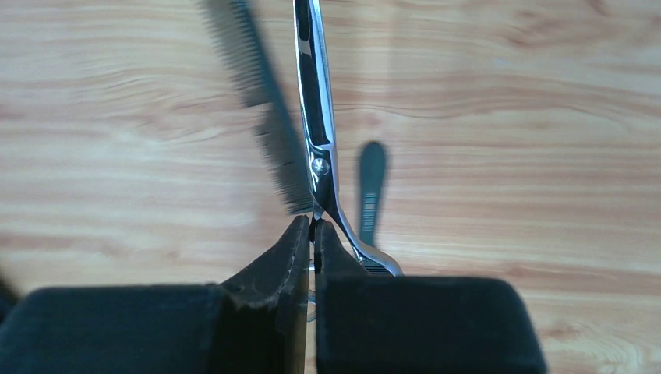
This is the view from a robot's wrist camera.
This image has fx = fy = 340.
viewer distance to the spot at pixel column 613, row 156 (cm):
21.9
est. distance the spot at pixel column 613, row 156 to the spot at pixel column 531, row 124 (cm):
6.0
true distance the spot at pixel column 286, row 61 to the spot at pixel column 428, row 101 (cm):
9.3
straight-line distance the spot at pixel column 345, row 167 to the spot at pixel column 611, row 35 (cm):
17.6
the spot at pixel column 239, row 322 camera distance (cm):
4.3
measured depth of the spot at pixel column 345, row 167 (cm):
22.9
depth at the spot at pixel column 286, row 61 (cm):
20.8
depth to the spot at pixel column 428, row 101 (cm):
21.2
